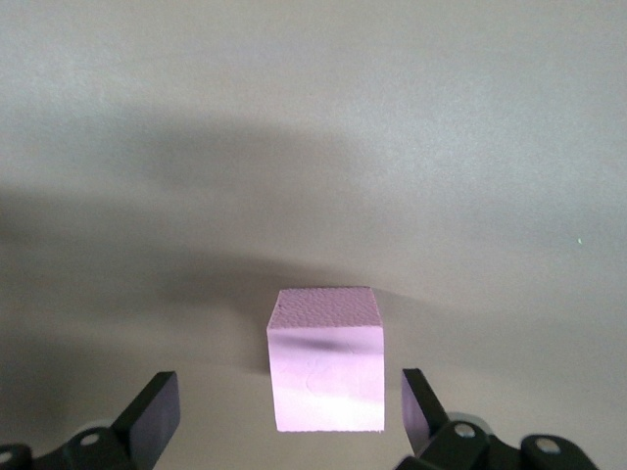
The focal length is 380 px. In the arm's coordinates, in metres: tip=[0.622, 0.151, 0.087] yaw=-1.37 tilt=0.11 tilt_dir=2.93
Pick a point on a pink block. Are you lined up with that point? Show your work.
Pink block: at (325, 332)
Going straight down, the gripper lands at: (296, 339)
Gap right in the image ≈ 0.015 m
Gap up in the image ≈ 0.003 m
Image right, in the arm's axes = (cos(yaw), sin(yaw)) = (cos(-1.37), sin(-1.37)) = (0.199, -0.980)
Image up, in the arm's axes = (-sin(yaw), cos(yaw)) = (0.980, 0.199)
Move = gap right * image right + gap up * image up = 0.015 * (0.199, -0.980) + 0.003 * (0.980, 0.199) = (0.006, -0.014) m
Goal = tip + move = (0.622, 0.151) + (0.006, -0.014) = (0.628, 0.137) m
Length of the move = sqrt(0.006^2 + (-0.014)^2) = 0.015 m
Lined up (within 0.02 m)? 0.015 < 0.02, so yes
